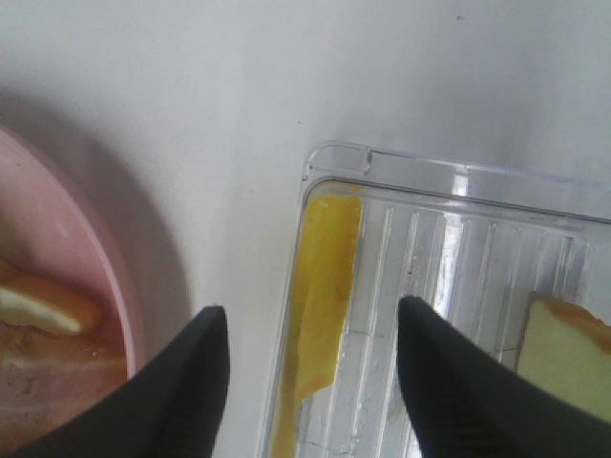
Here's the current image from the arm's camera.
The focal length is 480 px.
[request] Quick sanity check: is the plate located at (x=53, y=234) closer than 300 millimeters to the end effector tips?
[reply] Yes
